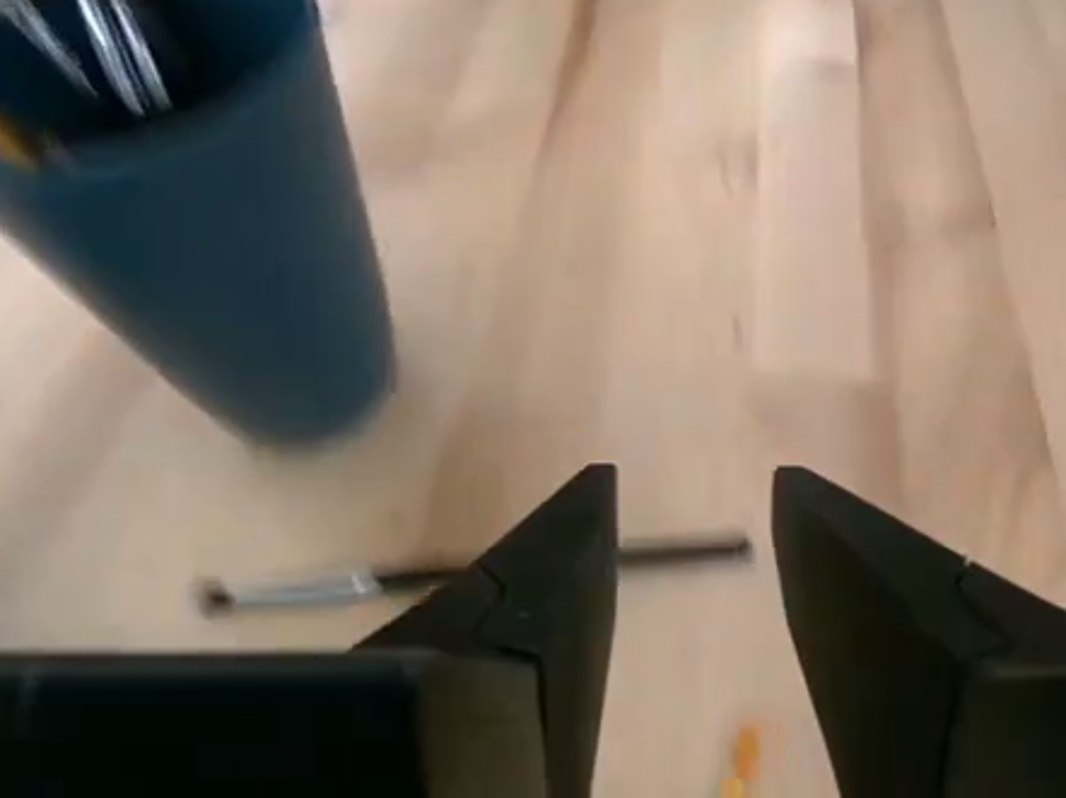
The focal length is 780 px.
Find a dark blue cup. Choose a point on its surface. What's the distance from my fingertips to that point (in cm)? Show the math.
Where the fingertips would meet: pixel (700, 507), depth ≈ 11.0 cm
Dark blue cup: pixel (191, 218), depth ≈ 16.4 cm
Ahead = object depth - fingertip depth = 16.4 - 11.0 = 5.4 cm
Right of the fingertips ≈ -10.3 cm
Down from the fingertips ≈ -5.1 cm
Total distance = √(ahead² + right² + down²) = √(5.4² + (-10.3)² + (-5.1)²) = 12.7 cm
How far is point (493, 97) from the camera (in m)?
0.370
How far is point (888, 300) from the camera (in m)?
0.287
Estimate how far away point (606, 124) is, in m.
0.356
